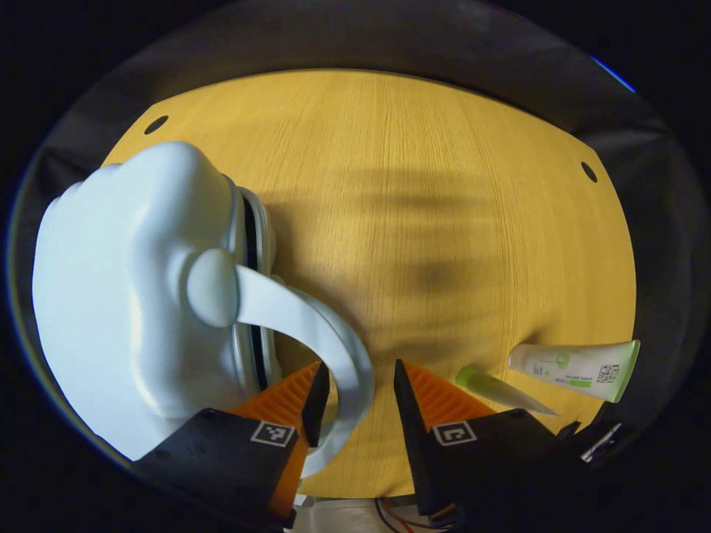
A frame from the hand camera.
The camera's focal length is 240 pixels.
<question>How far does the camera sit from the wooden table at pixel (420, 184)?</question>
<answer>The wooden table at pixel (420, 184) is at a depth of 211 millimetres.</answer>
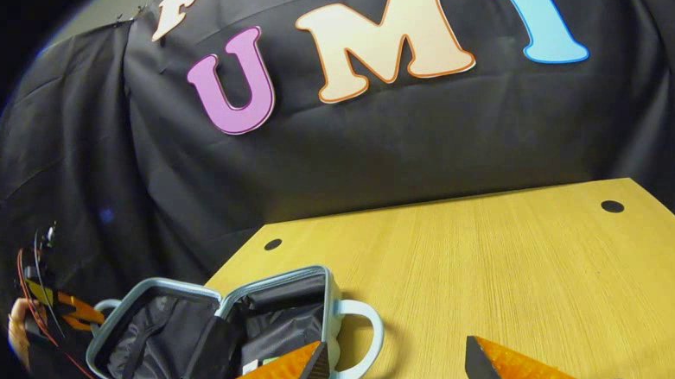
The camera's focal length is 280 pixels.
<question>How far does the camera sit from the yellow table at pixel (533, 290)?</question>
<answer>The yellow table at pixel (533, 290) is at a depth of 314 millimetres.</answer>
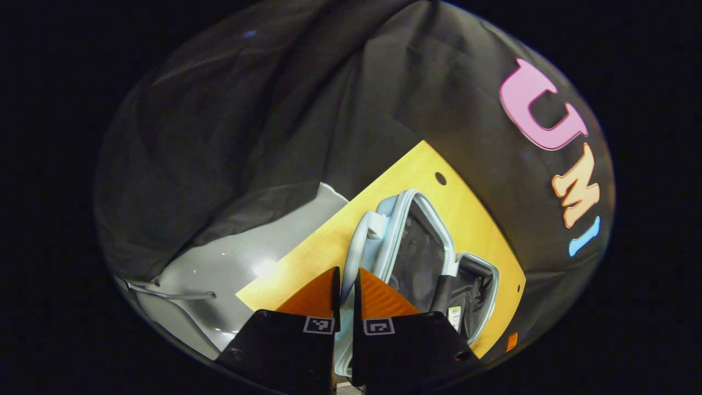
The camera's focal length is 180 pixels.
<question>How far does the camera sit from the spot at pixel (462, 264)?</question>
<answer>The spot at pixel (462, 264) is at a depth of 315 millimetres.</answer>
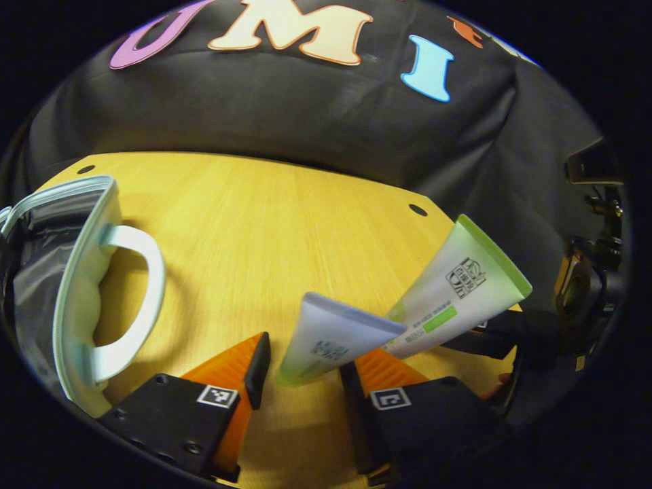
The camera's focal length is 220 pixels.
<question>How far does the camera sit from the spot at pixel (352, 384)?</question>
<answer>The spot at pixel (352, 384) is at a depth of 81 millimetres.</answer>
